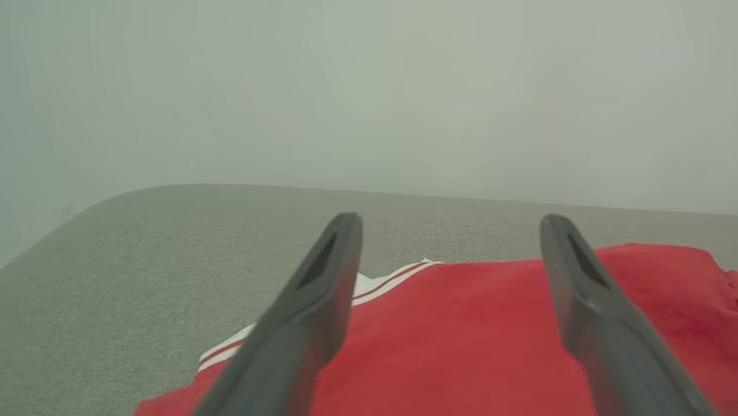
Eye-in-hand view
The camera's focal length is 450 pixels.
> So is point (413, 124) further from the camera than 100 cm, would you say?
no
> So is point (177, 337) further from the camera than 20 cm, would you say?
yes
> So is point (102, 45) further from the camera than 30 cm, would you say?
yes
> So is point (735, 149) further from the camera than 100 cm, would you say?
no
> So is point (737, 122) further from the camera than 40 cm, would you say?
yes
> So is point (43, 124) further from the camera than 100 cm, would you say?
no
